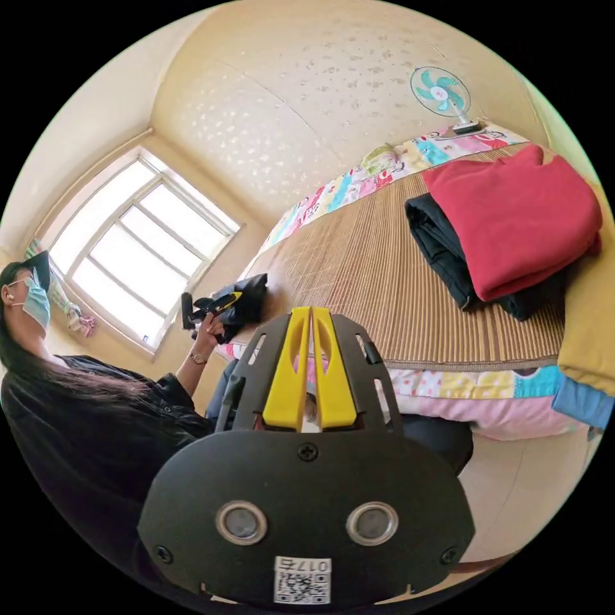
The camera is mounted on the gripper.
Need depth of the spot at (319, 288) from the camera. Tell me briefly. The spot at (319, 288) sits 2.2 feet from the camera.
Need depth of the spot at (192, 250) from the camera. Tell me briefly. The spot at (192, 250) sits 6.5 feet from the camera.
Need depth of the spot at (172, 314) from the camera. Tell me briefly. The spot at (172, 314) sits 5.8 feet from the camera.
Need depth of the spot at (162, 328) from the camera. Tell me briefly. The spot at (162, 328) sits 5.5 feet from the camera.
